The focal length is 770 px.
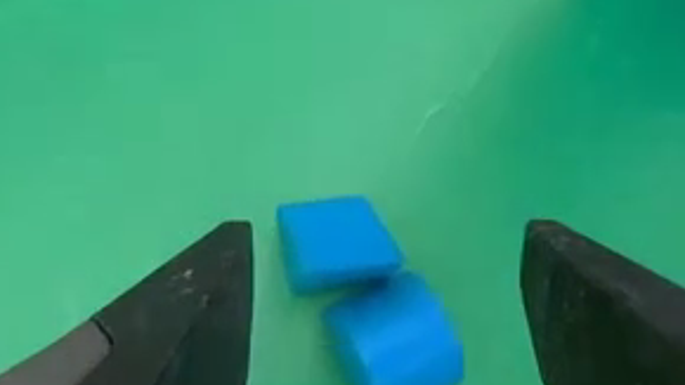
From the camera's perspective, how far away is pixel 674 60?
29.7 cm

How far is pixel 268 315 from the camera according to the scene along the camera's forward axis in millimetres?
235

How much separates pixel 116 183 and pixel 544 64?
0.522 feet

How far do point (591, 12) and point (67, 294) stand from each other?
0.709 ft

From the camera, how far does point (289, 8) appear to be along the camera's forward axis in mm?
270

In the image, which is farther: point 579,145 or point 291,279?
point 579,145

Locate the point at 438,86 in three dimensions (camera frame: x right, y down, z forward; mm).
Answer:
(34, -38, 272)

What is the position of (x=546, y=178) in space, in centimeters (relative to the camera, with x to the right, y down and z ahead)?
(7.1, -0.5, 26.9)

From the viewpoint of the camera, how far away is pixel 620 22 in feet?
0.977

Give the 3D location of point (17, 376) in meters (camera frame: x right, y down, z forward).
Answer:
(-0.027, 0.016, 0.065)

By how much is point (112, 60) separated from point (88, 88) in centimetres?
1.3

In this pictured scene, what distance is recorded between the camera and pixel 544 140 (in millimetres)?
274

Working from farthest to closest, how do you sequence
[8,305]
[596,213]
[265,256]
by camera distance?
[596,213] → [265,256] → [8,305]

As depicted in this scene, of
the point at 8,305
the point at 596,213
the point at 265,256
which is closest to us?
the point at 8,305

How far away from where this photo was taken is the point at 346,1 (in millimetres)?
276

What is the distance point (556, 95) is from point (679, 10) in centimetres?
7.2

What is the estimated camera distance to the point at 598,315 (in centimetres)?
8.5

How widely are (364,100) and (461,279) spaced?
69mm

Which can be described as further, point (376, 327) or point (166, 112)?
point (166, 112)

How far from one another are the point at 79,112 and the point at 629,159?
0.192 m

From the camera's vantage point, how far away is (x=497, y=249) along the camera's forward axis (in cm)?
25.7

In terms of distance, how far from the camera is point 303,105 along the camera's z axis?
25.9 centimetres

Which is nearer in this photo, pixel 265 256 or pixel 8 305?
pixel 8 305
